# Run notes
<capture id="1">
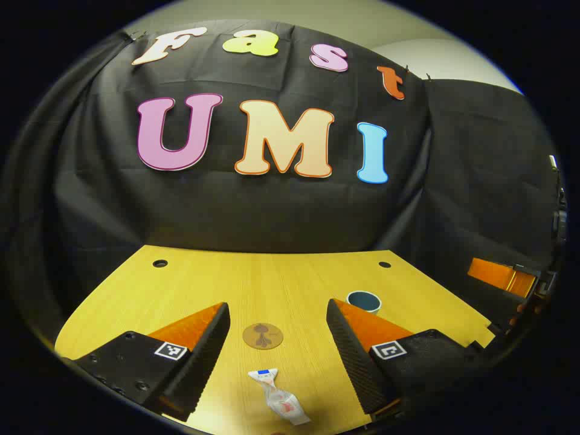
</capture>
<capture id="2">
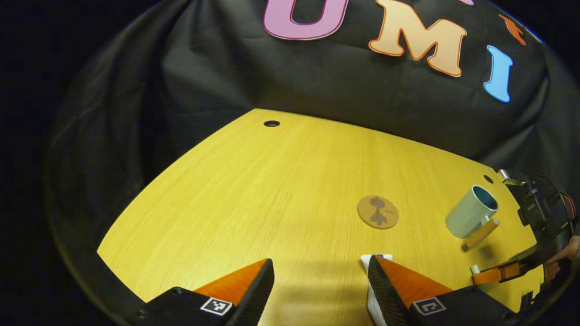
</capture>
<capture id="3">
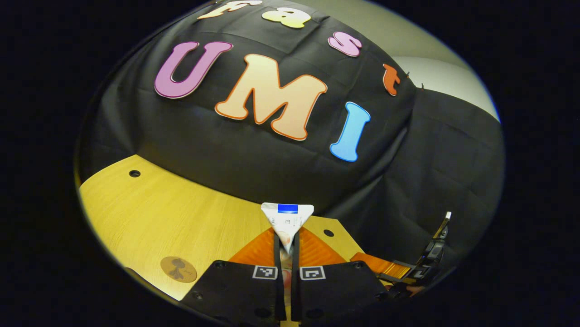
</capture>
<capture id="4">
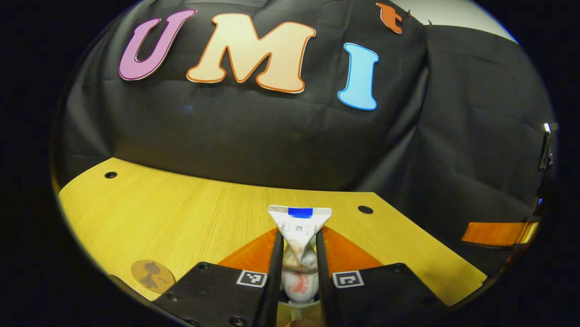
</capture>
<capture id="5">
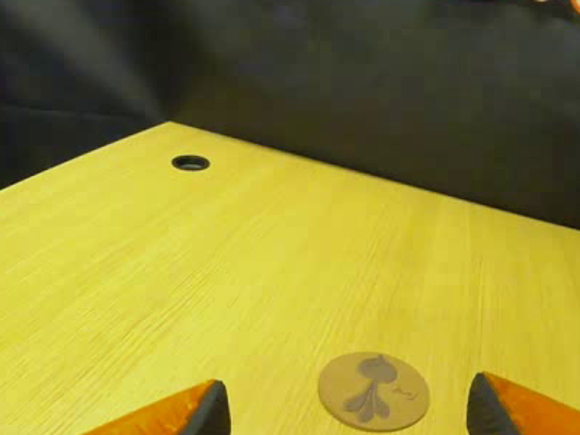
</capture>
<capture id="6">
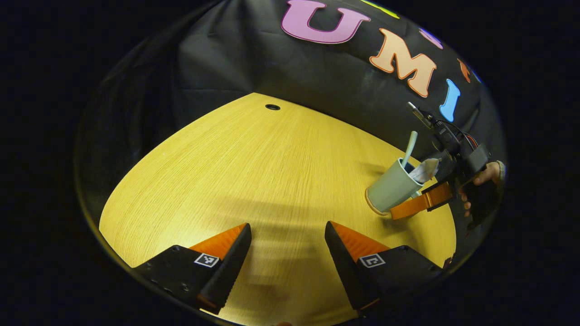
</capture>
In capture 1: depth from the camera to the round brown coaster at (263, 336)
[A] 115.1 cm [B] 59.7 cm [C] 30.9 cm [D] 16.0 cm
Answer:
[C]
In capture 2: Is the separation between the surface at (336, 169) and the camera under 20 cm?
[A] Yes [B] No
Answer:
[B]
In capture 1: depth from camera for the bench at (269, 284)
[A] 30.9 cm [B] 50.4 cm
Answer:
[B]
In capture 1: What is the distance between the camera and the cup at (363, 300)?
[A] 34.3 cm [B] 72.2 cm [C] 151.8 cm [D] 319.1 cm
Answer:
[A]
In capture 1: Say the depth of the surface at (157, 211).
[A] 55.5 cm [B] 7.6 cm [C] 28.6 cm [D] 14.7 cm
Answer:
[A]
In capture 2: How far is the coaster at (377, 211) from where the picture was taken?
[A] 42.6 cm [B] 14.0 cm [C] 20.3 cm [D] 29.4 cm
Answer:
[D]
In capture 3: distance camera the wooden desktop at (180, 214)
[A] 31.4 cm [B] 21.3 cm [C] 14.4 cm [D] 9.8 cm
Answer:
[A]
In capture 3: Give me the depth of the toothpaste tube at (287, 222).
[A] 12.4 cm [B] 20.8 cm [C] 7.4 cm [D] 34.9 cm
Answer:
[A]
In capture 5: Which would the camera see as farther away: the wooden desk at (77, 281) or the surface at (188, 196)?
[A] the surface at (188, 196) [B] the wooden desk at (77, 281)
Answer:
[A]
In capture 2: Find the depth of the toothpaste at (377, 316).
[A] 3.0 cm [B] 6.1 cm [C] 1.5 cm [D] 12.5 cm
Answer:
[D]
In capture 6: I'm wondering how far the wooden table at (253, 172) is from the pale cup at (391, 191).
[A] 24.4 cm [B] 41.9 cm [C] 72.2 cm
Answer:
[A]
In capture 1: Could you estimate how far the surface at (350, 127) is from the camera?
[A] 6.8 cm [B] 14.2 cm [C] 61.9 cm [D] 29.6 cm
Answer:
[C]
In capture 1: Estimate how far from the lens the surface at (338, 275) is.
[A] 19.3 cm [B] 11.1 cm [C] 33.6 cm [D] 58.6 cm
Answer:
[D]
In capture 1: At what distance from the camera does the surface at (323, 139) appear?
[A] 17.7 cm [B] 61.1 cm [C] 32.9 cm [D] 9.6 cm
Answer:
[B]
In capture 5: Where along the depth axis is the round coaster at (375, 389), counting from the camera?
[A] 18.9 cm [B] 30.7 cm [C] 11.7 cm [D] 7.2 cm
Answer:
[B]
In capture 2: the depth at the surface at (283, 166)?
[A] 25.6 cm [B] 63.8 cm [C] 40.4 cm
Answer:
[C]
